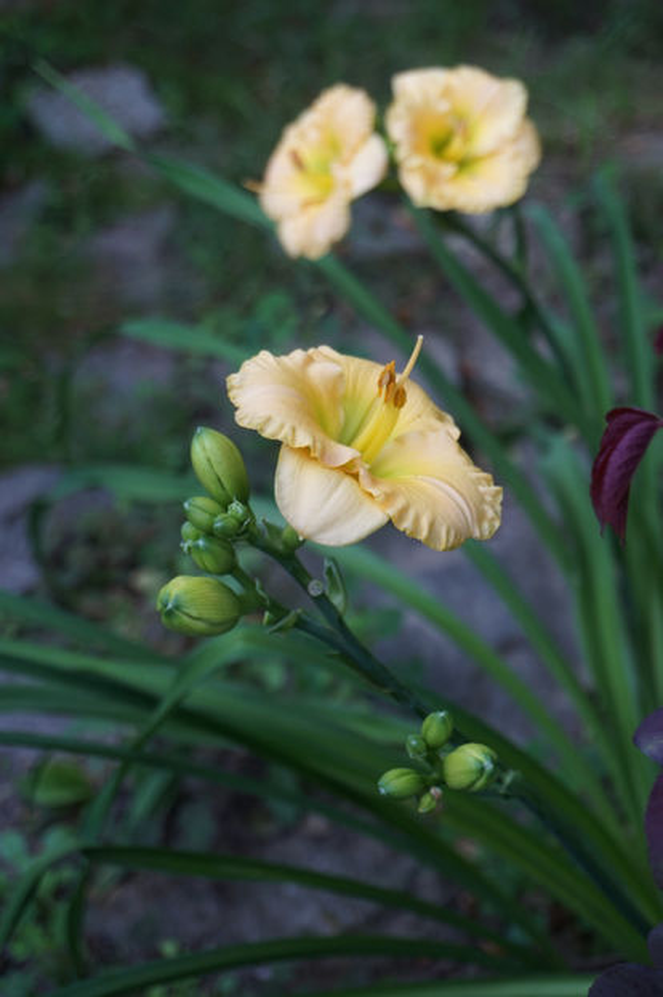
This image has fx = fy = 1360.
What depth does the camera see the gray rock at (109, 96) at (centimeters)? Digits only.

170.3

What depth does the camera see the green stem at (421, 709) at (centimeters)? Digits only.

46.8

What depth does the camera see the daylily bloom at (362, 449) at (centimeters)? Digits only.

48.1

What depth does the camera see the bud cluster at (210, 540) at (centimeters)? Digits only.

44.3

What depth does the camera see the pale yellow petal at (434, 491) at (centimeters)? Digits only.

45.0

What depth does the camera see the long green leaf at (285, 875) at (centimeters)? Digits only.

59.8

